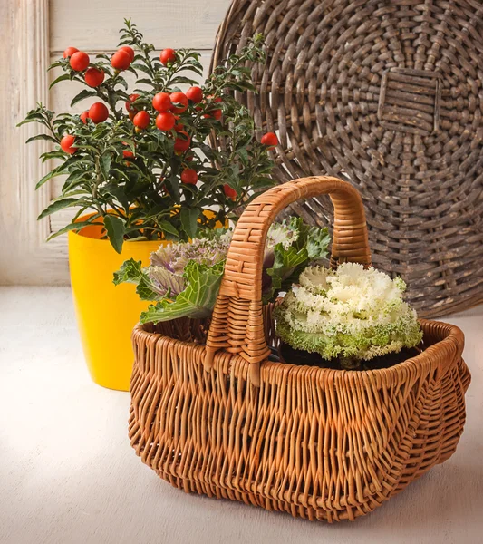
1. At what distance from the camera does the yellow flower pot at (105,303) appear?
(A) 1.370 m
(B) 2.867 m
A
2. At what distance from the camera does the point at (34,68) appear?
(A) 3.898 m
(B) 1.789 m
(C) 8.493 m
B
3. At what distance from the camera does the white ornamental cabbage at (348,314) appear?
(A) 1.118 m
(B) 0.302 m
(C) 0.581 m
A
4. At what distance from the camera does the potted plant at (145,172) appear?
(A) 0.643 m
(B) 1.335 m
B
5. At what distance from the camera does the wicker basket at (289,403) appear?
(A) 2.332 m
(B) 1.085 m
B
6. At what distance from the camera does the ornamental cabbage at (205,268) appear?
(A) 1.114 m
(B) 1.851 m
A
